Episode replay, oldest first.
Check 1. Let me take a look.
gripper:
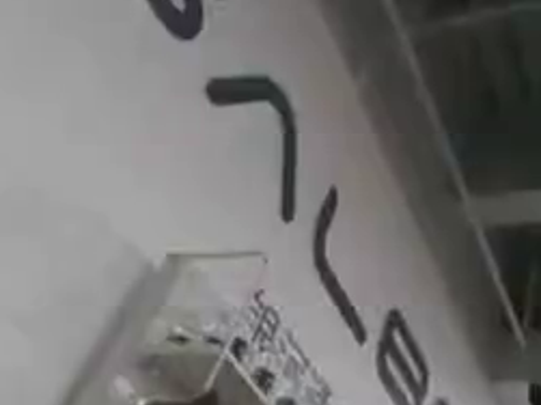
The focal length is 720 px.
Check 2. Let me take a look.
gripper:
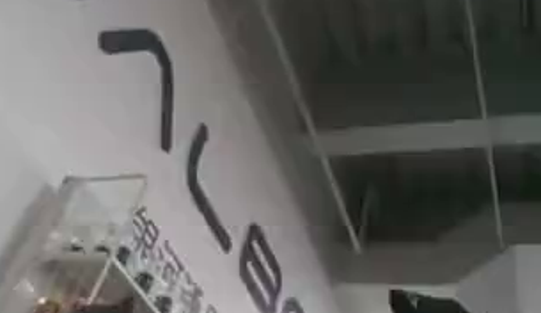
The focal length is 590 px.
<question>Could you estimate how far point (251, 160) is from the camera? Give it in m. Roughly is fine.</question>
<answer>3.7 m</answer>
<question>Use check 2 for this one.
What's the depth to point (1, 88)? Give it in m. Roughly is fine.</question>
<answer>1.9 m</answer>
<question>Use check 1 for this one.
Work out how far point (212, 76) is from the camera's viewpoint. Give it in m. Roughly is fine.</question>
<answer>2.6 m</answer>
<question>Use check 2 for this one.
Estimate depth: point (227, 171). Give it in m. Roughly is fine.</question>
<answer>3.4 m</answer>
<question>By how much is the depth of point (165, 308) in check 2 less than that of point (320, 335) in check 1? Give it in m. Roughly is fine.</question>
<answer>1.0 m</answer>
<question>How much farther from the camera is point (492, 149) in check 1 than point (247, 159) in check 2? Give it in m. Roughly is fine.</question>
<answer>0.6 m</answer>
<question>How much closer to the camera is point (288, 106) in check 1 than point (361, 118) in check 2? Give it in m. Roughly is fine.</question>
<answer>1.2 m</answer>
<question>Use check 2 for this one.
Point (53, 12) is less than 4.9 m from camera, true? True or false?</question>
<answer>true</answer>
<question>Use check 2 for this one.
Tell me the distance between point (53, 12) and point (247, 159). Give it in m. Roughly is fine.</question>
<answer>1.7 m</answer>
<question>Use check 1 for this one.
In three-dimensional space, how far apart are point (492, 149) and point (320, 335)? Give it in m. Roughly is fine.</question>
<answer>1.9 m</answer>
